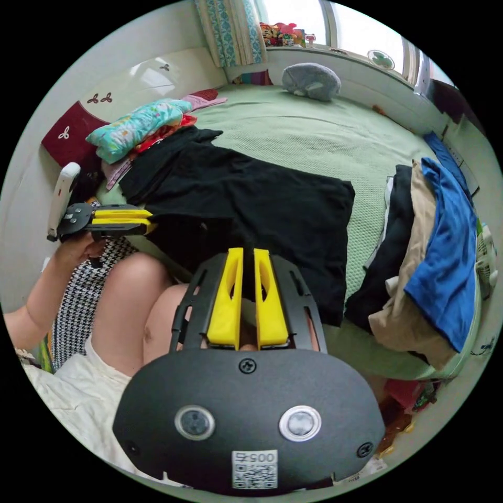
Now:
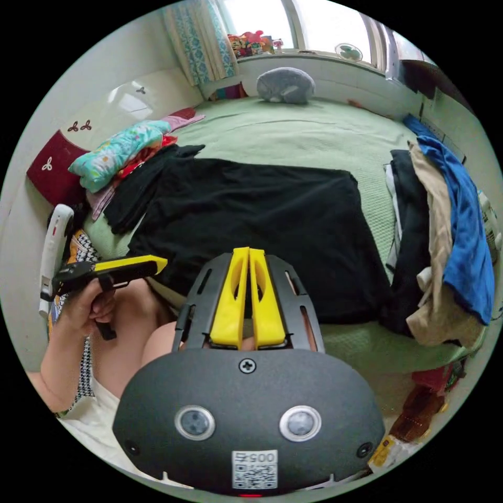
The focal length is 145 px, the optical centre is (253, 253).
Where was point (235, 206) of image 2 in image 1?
[240, 195]
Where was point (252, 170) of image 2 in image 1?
[261, 163]
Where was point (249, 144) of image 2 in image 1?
[263, 137]
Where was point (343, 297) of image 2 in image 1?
[315, 288]
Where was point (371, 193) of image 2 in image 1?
[367, 201]
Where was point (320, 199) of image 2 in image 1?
[315, 201]
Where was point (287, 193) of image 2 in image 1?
[288, 190]
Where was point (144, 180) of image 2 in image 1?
[161, 158]
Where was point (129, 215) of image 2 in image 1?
[143, 189]
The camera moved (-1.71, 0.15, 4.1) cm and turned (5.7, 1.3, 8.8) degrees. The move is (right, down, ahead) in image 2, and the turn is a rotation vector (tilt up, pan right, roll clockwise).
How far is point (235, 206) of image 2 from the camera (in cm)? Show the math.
In image 1: (240, 195)
Lens distortion: small
Without the rotation = (240, 195) rotated by (-5.7, -1.3, -8.8) degrees = (230, 214)
Shift in y = 214 - 206 = 8 px, too small to triangulate
Estimated depth: about 26.1 cm
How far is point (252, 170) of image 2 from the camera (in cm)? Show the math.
In image 1: (261, 163)
Lens distortion: too large to triangulate
Estimated depth: about 29.6 cm
